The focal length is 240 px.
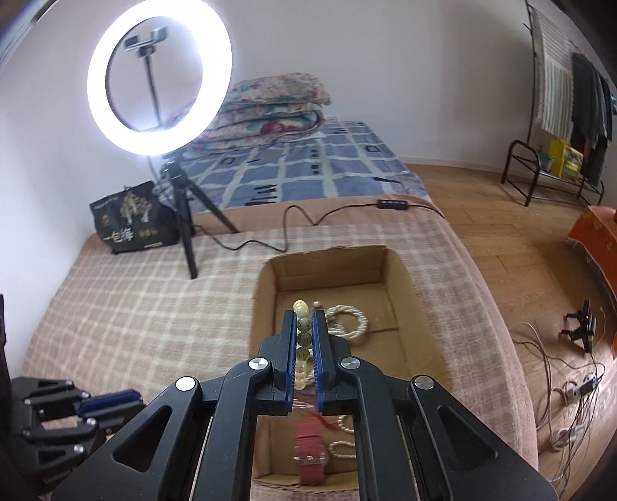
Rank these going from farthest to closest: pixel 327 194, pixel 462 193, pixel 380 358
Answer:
pixel 462 193, pixel 327 194, pixel 380 358

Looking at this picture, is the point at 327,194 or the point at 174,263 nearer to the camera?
the point at 174,263

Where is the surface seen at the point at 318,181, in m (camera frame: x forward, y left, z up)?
(0.631, -0.041, 0.205)

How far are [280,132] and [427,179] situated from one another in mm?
926

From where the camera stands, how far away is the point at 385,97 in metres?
1.180

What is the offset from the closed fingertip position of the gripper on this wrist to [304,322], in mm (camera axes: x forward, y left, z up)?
(-10, 0, 2)

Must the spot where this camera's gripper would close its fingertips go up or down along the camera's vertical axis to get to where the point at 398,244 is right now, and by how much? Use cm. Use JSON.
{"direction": "up", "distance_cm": 5.7}

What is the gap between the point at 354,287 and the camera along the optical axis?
0.319 metres

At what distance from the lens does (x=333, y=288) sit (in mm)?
324

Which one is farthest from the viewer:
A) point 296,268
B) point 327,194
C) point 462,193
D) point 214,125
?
point 462,193

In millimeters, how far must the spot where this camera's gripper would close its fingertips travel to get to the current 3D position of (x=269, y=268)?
178

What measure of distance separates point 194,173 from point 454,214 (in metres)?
1.193

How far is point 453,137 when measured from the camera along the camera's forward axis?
4.206 feet

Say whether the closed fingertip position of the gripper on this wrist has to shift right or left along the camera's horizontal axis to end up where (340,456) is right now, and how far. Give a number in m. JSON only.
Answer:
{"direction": "right", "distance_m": 0.034}

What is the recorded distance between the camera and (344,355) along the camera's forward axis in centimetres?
8.7

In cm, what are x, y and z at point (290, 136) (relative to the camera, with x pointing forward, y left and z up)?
(96.8, 6.0, 53.8)

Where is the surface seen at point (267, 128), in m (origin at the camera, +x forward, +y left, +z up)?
(0.935, 0.159, 0.568)

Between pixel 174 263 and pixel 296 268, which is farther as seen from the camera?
pixel 174 263

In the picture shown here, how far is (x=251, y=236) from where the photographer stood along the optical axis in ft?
1.446

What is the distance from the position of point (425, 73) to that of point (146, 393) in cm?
182.9

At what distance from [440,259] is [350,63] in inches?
53.44

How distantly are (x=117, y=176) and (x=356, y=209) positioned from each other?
836mm

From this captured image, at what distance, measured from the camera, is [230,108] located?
0.857 metres

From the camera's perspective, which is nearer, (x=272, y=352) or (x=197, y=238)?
(x=272, y=352)

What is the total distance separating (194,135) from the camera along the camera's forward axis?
0.276m

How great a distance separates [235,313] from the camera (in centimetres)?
31.5

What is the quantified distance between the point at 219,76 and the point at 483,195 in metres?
1.504
